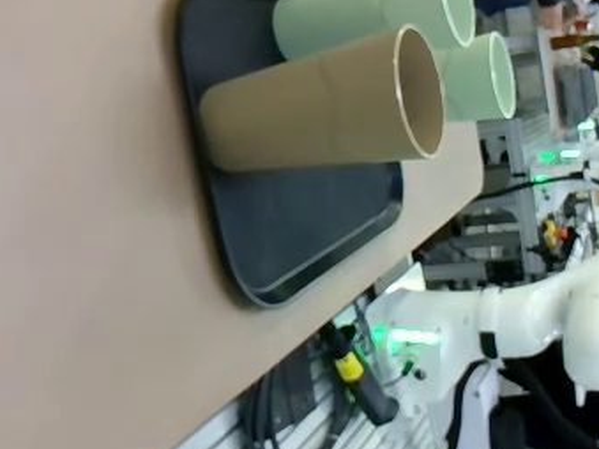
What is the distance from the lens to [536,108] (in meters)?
2.640

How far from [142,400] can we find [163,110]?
0.618ft

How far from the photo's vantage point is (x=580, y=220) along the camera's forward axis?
8.264ft

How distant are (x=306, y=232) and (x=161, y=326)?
193mm

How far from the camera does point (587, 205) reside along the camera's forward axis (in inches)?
101.54

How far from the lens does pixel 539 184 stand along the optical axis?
220.6 cm

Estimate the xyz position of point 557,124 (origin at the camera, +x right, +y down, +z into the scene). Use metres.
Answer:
(0.959, -0.380, 2.263)

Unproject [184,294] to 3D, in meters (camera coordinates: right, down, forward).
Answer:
(-0.078, 0.046, 0.427)

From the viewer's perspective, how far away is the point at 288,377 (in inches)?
29.50

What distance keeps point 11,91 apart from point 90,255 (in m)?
0.104

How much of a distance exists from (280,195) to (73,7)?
0.776 ft

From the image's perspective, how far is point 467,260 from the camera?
2.618 metres

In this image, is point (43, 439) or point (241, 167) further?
point (241, 167)

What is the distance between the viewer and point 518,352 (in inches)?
35.87

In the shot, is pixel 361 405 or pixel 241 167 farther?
pixel 361 405

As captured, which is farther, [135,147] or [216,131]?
[216,131]

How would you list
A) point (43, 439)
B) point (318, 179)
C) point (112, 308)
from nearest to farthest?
point (43, 439) → point (112, 308) → point (318, 179)

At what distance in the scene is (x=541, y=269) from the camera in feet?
7.518

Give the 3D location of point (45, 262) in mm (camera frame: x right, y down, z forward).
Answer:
(-139, 20, 333)

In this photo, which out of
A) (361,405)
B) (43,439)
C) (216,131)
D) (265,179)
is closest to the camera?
(43,439)

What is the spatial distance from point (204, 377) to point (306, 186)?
8.12 inches

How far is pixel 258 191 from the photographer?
506mm

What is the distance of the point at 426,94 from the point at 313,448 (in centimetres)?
53.8
